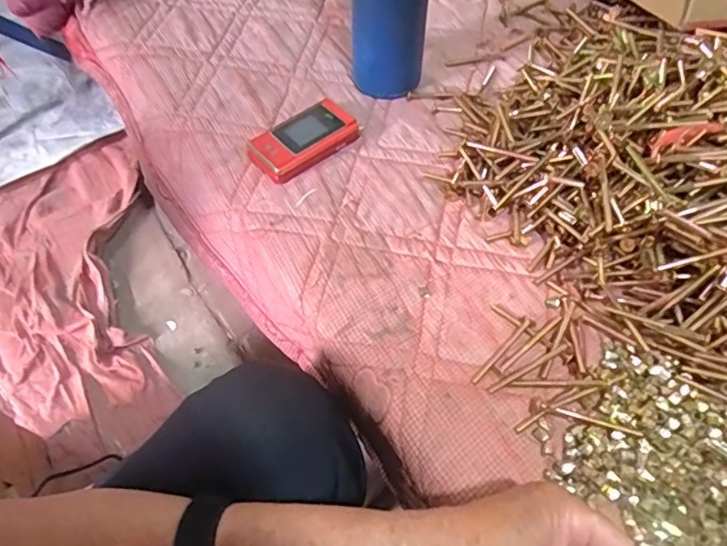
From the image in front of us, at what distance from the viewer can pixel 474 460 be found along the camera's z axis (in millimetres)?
364

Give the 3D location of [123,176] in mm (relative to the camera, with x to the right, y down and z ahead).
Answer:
(-480, -193, 1080)

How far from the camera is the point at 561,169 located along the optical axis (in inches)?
18.03

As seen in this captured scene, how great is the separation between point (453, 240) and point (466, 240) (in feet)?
0.037

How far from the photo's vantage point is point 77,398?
871mm

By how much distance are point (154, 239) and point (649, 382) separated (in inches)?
36.59

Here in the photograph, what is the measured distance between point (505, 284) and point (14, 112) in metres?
1.224

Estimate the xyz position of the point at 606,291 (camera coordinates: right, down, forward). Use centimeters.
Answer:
(19.3, 1.5, 43.0)

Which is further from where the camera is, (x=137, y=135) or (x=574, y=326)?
(x=137, y=135)

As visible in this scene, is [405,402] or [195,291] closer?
[405,402]

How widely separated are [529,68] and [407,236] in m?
0.259

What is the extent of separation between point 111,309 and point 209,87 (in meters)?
0.539

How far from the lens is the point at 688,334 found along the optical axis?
38.6 centimetres

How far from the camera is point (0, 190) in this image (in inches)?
42.12

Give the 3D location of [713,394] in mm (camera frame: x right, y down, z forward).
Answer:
(241, 83, 371)

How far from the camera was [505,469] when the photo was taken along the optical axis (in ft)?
1.181

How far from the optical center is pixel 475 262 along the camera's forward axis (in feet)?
1.500

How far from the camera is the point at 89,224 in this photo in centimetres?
101.7

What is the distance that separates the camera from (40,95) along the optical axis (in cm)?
121.1

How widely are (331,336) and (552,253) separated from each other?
0.648 feet

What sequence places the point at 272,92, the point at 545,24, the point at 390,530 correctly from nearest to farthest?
the point at 390,530 → the point at 272,92 → the point at 545,24

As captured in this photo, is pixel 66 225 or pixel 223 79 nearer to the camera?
pixel 223 79

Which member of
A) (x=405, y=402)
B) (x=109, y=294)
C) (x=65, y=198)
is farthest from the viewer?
(x=65, y=198)
